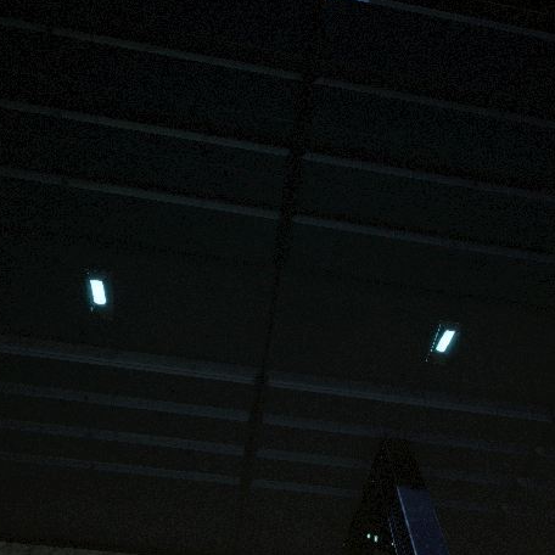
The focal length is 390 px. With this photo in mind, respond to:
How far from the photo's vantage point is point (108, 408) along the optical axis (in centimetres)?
760

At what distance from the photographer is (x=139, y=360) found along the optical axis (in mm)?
7321

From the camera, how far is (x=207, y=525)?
9.26 meters

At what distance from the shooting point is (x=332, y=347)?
714 centimetres

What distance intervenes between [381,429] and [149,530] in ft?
21.0

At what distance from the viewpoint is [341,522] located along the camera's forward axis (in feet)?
29.8

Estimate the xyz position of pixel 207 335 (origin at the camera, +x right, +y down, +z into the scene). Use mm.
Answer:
(-1275, 1070, 7126)

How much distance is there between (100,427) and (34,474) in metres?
2.17

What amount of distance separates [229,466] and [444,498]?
4923mm

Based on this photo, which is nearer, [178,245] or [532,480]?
[178,245]

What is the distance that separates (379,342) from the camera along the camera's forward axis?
278 inches

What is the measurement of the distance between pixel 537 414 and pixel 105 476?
361 inches

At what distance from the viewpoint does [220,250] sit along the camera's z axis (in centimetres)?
626

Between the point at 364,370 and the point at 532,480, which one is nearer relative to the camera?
the point at 364,370

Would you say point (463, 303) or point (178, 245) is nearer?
point (178, 245)

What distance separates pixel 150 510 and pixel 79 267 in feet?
20.4

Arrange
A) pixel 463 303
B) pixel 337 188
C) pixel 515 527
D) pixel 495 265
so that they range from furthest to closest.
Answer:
1. pixel 515 527
2. pixel 463 303
3. pixel 495 265
4. pixel 337 188

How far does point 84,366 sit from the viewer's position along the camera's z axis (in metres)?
7.23

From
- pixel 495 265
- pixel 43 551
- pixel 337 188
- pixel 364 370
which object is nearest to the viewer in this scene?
pixel 337 188

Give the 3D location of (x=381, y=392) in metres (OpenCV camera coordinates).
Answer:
(2.04, 2.26, 7.42)

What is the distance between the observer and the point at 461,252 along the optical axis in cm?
612

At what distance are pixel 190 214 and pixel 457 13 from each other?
4.39 m

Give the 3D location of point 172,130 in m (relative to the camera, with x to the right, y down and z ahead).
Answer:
(-1.46, -2.03, 5.67)
